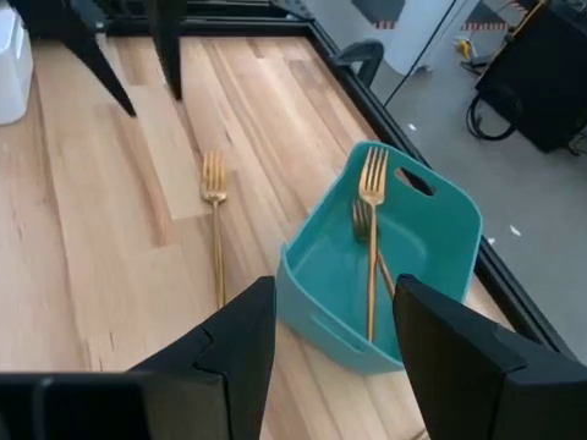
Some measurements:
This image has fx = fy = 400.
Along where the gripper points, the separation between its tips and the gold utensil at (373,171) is 30.5 centimeters.
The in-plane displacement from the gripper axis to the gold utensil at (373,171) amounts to 6.3 centimeters to the right and 3.9 centimeters down.
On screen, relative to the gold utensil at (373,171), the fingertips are lower.
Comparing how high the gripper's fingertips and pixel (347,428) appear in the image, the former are higher.
